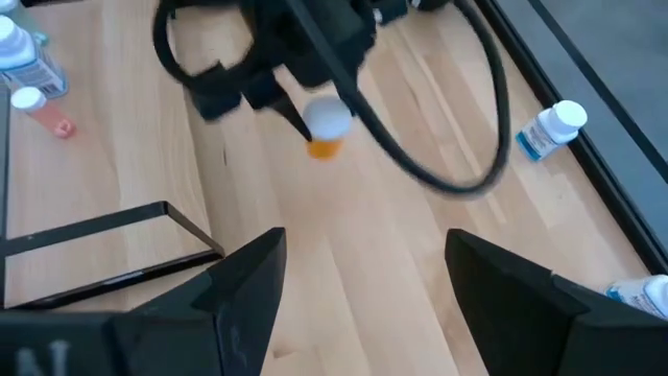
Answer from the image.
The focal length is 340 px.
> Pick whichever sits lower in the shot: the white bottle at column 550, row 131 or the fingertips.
the fingertips
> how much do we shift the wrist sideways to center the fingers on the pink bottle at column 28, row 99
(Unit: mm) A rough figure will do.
321 left
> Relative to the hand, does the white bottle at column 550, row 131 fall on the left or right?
right
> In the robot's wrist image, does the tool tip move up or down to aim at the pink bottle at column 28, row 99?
up
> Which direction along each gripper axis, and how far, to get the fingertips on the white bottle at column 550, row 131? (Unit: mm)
270 right, 34 down, 335 forward
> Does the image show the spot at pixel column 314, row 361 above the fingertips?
no
